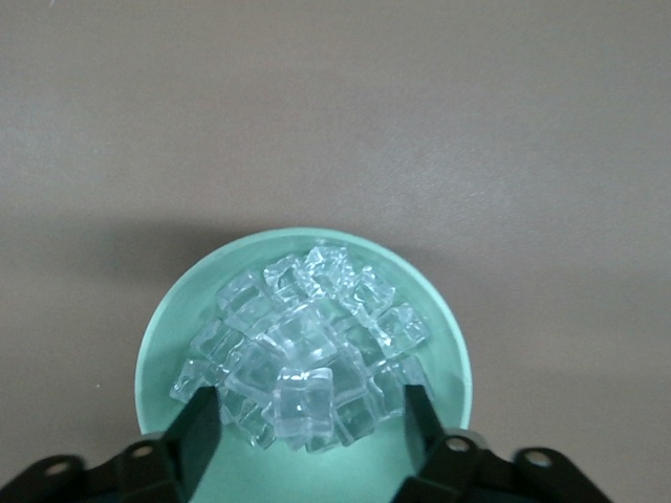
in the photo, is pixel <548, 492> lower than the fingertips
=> yes
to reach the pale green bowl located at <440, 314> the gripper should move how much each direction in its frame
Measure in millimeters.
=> right: 51 mm, up: 36 mm, back: 1 mm
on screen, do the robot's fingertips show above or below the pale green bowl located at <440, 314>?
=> below
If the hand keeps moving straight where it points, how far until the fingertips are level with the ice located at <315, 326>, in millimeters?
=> roughly 24 mm
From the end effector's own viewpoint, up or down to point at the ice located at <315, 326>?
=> up
